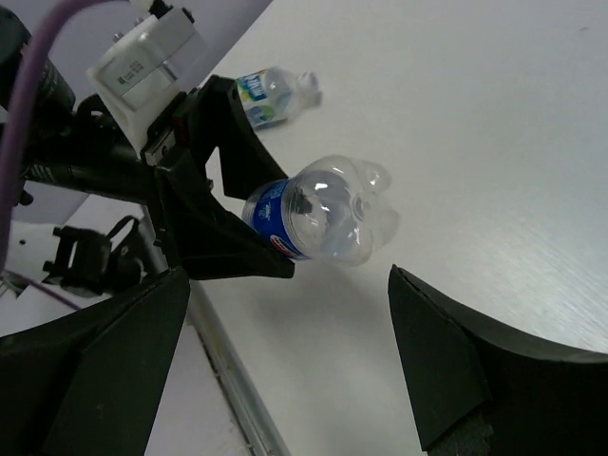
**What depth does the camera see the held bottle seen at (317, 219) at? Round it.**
8 inches

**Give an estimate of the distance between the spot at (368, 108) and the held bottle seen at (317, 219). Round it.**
13 inches

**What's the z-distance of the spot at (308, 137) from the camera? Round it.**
21 inches

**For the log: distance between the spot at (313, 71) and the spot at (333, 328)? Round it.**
15 inches

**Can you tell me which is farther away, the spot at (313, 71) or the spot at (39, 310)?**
The spot at (39, 310)

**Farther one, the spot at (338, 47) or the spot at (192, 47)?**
The spot at (338, 47)

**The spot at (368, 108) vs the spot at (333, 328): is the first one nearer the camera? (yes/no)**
No

